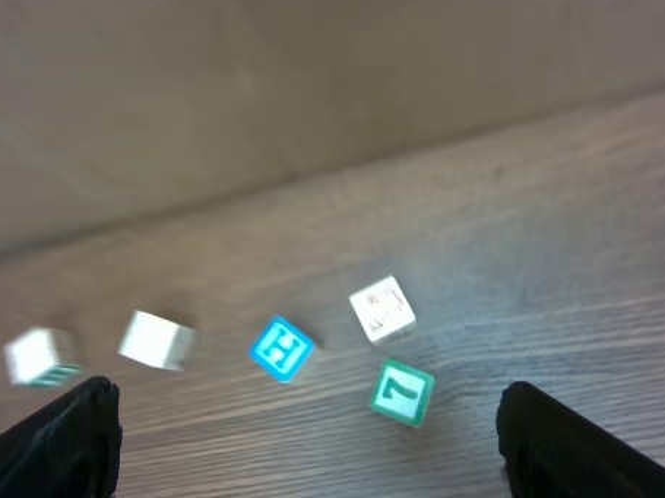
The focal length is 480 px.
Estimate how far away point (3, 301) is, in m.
0.392
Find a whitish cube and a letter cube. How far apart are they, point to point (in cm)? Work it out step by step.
Whitish cube: pixel (380, 305), depth ≈ 28.2 cm
Letter cube: pixel (40, 352), depth ≈ 33.0 cm
Difference across the image ≈ 23.6 cm
Depth difference = 33.0 - 28.2 = 4.8 cm
Distance = √(difference across the image² + depth difference²) = √(23.6² + 4.8²) = 24.1 cm
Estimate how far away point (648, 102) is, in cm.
31.7
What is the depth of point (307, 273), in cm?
33.5
